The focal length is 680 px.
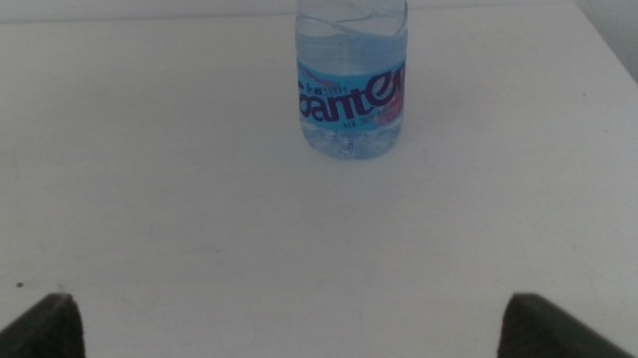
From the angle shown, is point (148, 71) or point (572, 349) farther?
point (148, 71)

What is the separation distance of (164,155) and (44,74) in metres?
0.166

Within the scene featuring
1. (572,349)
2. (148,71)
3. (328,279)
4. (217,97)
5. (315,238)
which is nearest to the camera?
(572,349)

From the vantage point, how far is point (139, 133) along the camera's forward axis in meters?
0.453

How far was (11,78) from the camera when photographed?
520 millimetres

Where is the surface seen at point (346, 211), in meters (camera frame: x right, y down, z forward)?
(0.015, 0.018, 0.383)

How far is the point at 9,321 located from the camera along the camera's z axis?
1.043 feet

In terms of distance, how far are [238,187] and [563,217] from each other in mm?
179

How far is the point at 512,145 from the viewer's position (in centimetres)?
43.2

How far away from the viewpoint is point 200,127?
1.507ft

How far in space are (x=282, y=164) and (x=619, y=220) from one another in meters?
0.187

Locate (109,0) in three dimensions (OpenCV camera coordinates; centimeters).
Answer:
(-19.1, -16.3, 60.5)

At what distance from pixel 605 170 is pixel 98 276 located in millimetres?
289

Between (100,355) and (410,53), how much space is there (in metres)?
0.342

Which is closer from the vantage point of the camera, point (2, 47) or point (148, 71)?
point (148, 71)

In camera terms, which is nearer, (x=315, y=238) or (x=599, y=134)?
(x=315, y=238)

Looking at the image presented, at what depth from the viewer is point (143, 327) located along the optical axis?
0.315 metres

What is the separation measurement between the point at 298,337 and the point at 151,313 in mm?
72

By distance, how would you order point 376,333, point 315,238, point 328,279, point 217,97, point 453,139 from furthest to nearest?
point 217,97 → point 453,139 → point 315,238 → point 328,279 → point 376,333

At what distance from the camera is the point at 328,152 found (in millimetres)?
415

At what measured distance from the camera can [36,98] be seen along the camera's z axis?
1.619 feet

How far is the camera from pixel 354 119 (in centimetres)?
39.3

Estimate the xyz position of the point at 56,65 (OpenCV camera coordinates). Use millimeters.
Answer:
(-214, -93, 538)
